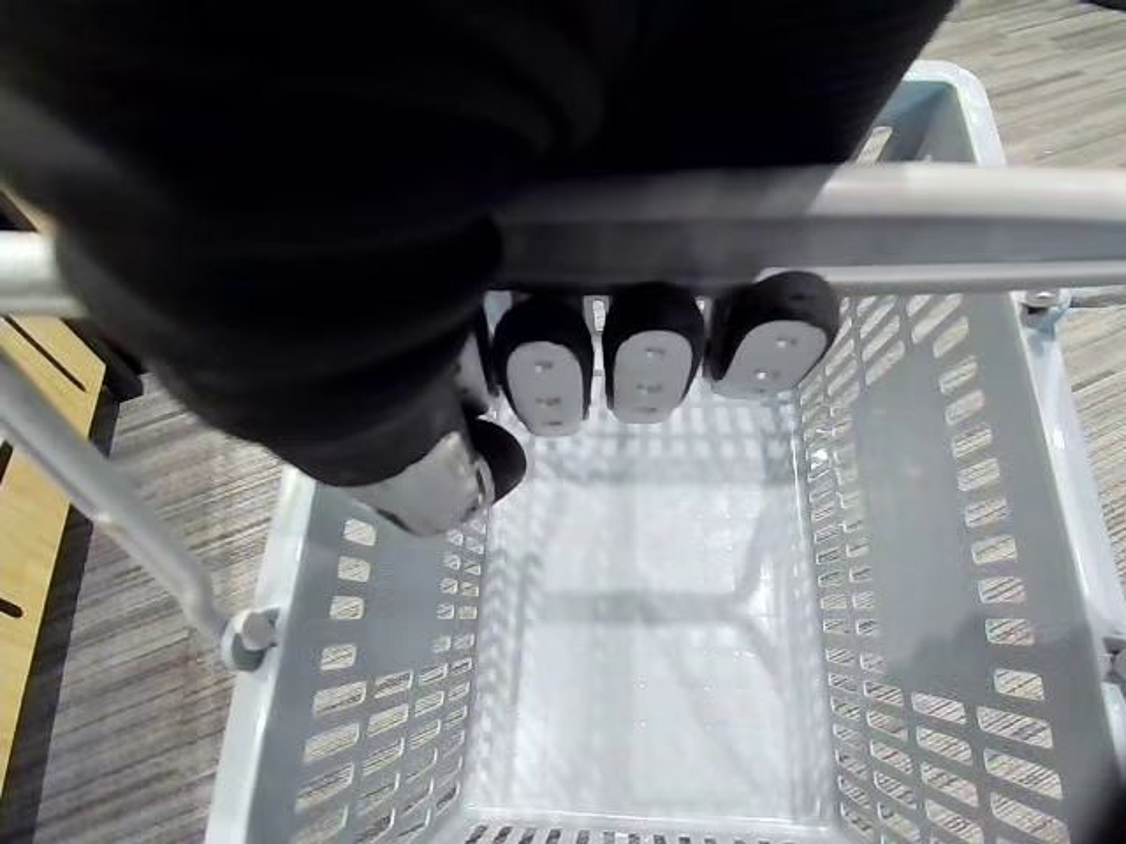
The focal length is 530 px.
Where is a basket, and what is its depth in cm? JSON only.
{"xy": [818, 614], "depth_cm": 32.0}
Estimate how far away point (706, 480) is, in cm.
35.2
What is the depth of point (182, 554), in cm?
12.7
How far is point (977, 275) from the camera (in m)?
0.078
